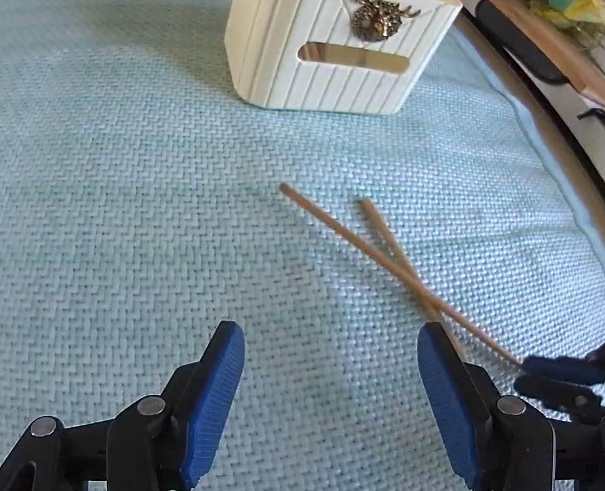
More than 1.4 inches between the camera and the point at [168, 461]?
yes
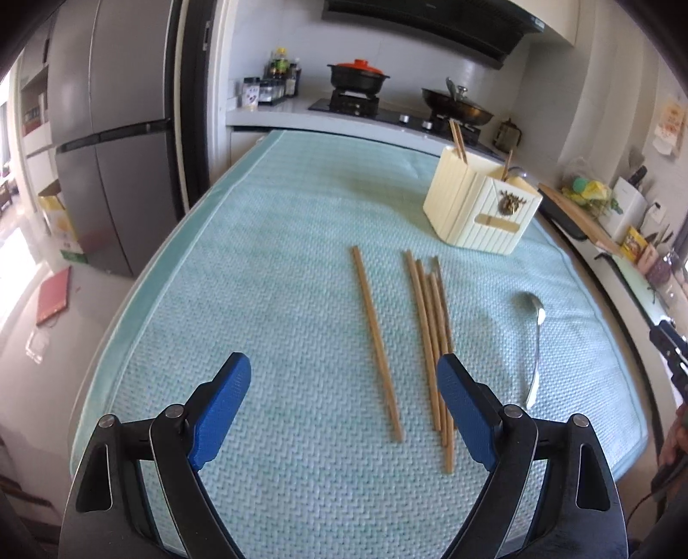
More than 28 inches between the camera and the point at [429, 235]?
no
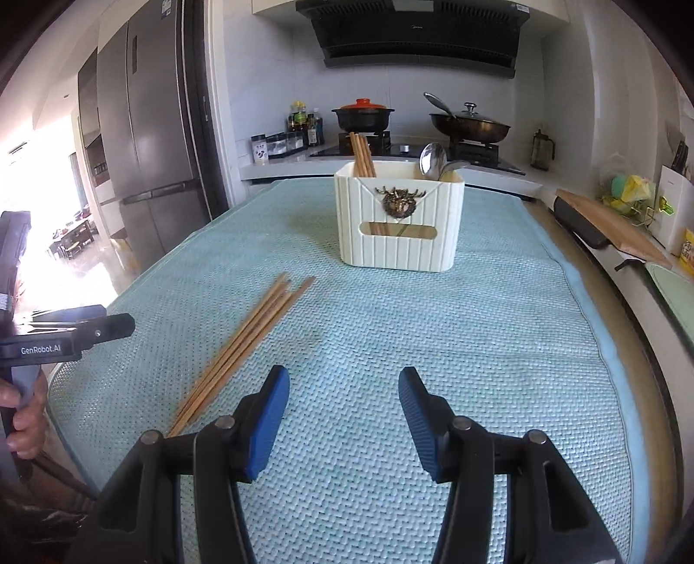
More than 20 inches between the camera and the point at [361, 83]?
yes
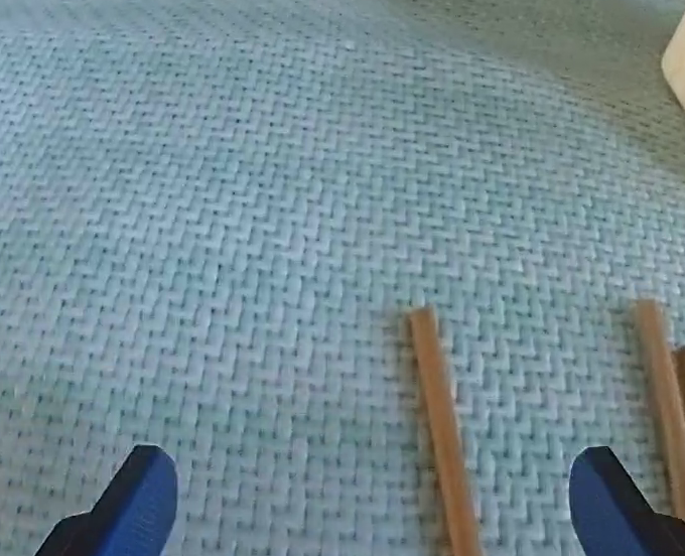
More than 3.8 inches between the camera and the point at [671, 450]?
yes
